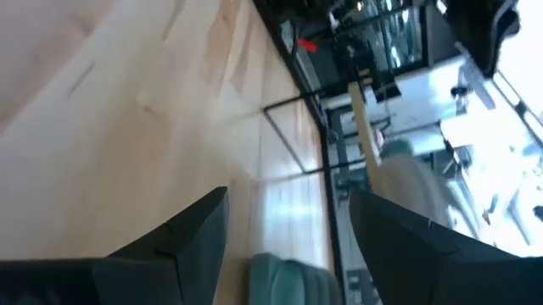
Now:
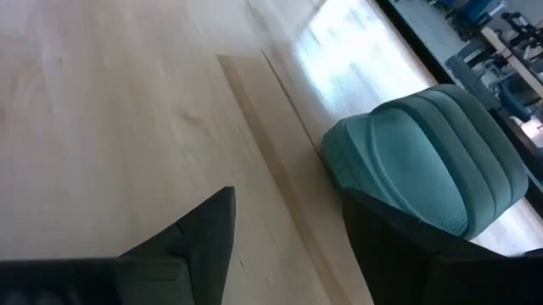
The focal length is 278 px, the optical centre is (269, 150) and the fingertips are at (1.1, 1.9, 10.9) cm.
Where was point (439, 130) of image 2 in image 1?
[312, 295]
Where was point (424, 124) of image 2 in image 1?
[306, 286]
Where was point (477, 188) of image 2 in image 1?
out of view
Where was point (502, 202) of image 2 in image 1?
out of view
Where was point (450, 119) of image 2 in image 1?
[320, 292]
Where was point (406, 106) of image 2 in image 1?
[304, 269]
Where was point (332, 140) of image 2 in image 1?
[258, 262]
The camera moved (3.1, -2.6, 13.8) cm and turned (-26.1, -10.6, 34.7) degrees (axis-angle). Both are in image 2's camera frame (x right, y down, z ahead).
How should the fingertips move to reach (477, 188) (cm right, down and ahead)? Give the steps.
Same point in image 1: out of view, so can't triangulate
Depth ≈ 14.0 cm
Right of the camera ≈ 10.6 cm
Down from the camera ≈ 2.0 cm
Offset = (right, down, depth) - fingertips = (10.6, 2.0, 14.0) - (1.1, 1.9, 10.9) = (9.5, 0.1, 3.1) cm
Between the fingers? no
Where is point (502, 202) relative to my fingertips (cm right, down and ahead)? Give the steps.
Same point in image 1: out of view, so can't triangulate
Depth ≈ 14.7 cm
Right of the camera ≈ 12.5 cm
Down from the camera ≈ 2.8 cm
Offset = (right, down, depth) - fingertips = (12.5, 2.8, 14.7) - (1.1, 1.9, 10.9) = (11.4, 0.9, 3.8) cm
Between the fingers? no
